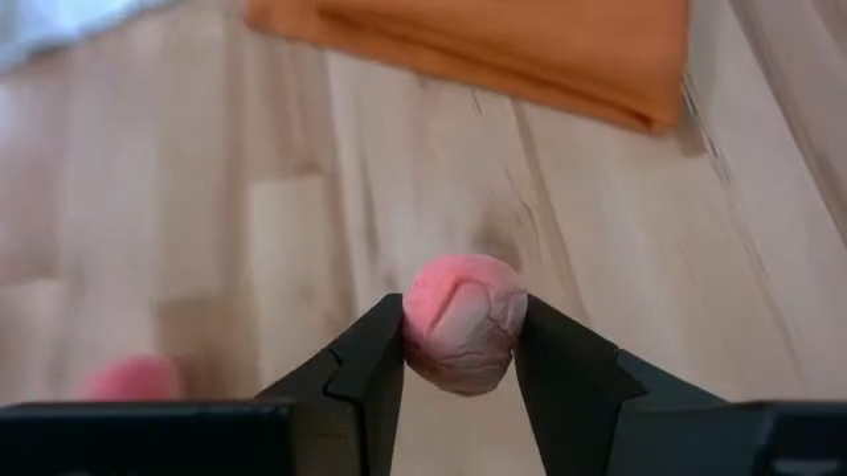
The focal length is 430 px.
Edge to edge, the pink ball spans 2.6 centimetres.
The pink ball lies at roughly 8.8 centimetres from the camera.
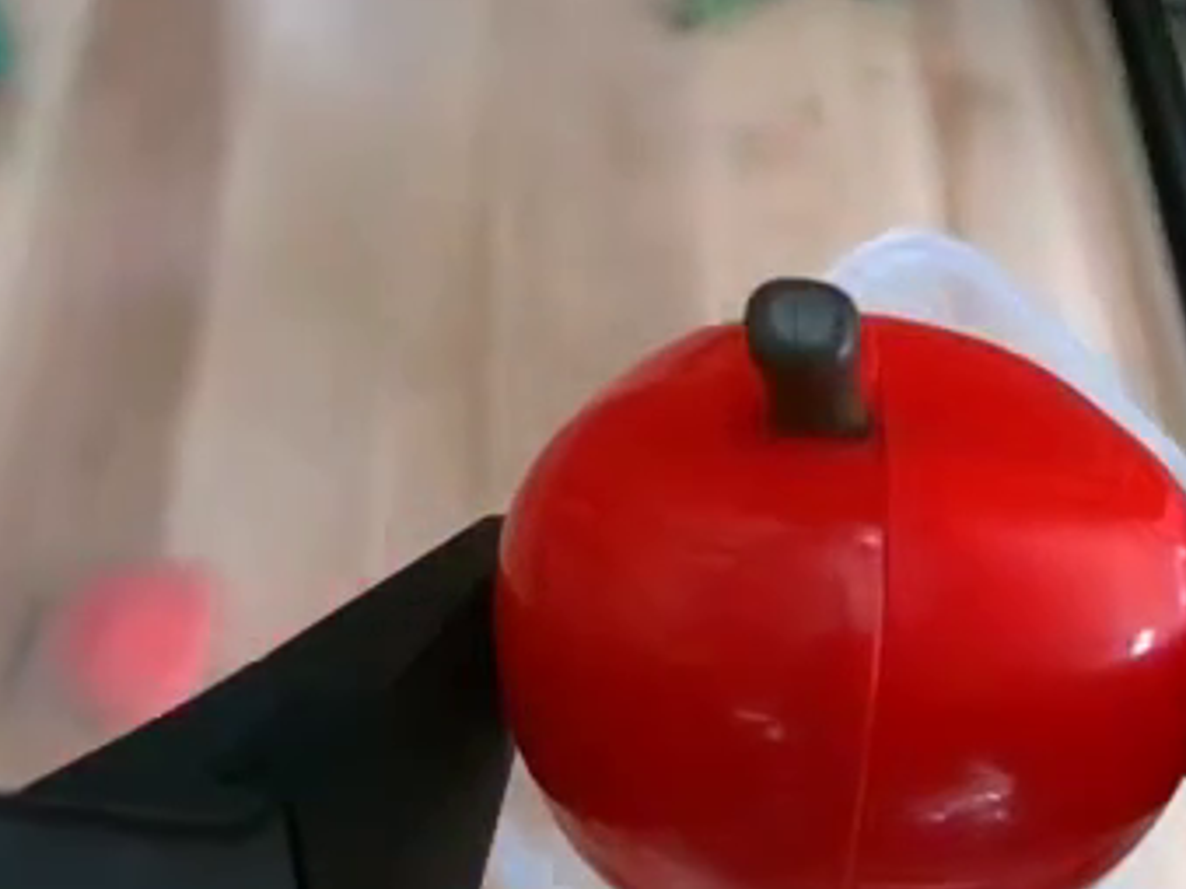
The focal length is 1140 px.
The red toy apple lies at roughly 7.5 centimetres from the camera.
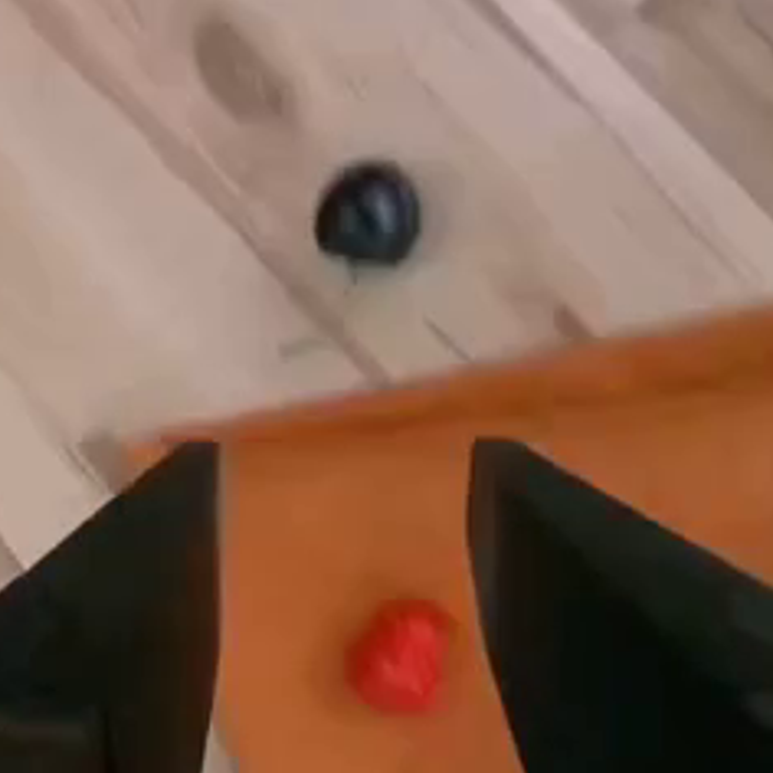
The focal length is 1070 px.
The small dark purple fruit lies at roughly 23.9 centimetres from the camera.
